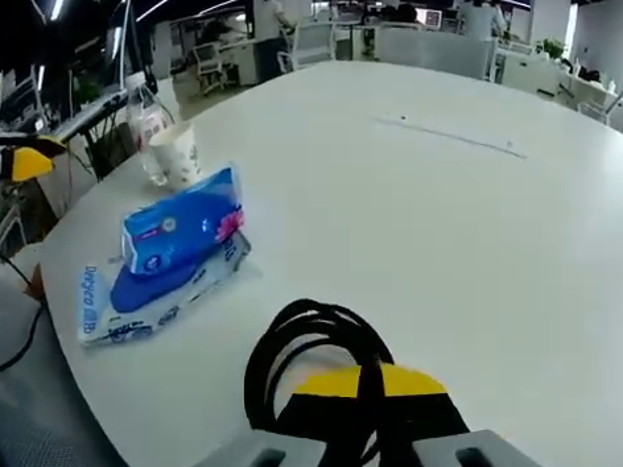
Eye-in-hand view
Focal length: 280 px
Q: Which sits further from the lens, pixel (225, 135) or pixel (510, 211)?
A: pixel (225, 135)
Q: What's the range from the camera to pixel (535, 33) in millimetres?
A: 2924 millimeters
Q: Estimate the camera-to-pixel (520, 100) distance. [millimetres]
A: 570 millimeters
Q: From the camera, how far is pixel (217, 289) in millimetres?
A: 232 millimeters
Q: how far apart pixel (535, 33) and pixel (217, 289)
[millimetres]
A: 6301 millimeters
